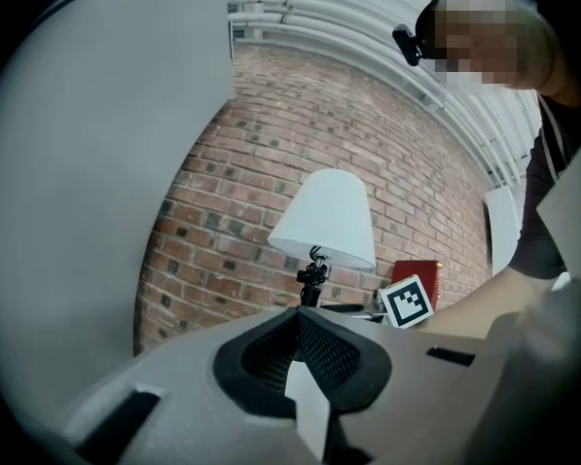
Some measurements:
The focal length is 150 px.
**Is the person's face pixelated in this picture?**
Yes, the person's face is blurred out with pixelation.

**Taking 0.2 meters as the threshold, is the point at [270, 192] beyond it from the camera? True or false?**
True.

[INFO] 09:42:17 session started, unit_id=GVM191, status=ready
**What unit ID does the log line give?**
The log line gives the unit ID as GVM191.

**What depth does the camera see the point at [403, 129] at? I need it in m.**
0.662 meters.

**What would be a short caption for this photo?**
Gripper facing a lamp by a brick wall

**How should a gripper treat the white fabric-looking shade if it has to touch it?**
Gently, without squeezing or denting it

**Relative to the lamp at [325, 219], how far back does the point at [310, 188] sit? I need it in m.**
0.043 meters.

